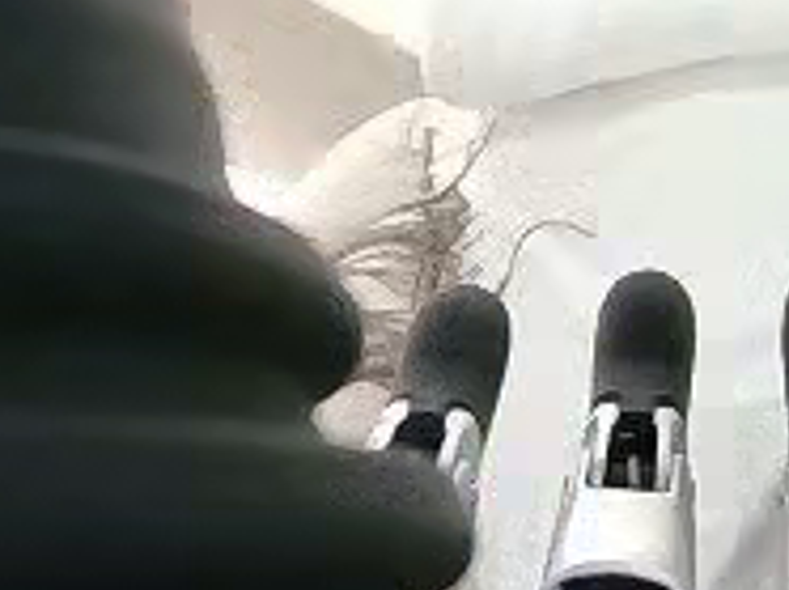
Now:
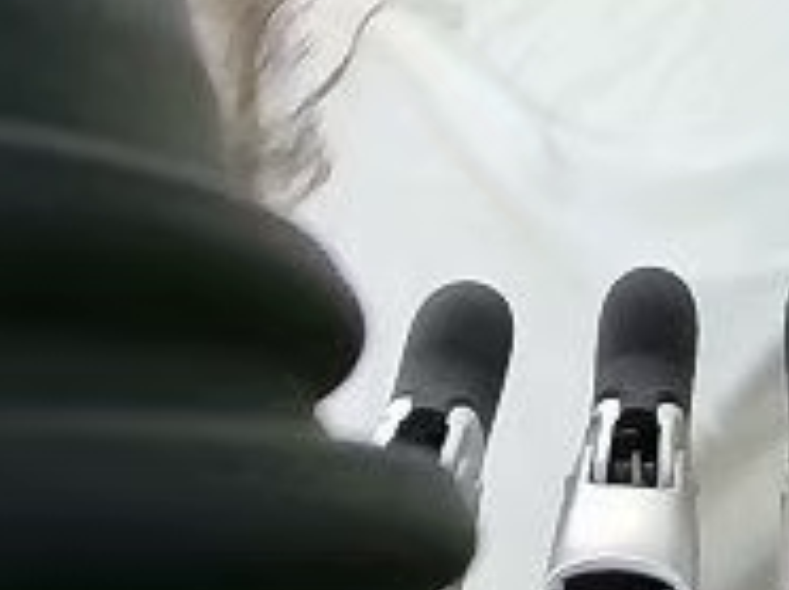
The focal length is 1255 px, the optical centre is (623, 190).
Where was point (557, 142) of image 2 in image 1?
hidden
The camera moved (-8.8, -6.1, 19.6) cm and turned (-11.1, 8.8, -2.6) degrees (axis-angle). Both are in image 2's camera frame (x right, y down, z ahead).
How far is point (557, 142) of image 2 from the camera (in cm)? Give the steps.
Same point in image 1: hidden, so can't triangulate
Estimated depth ~ 72.9 cm
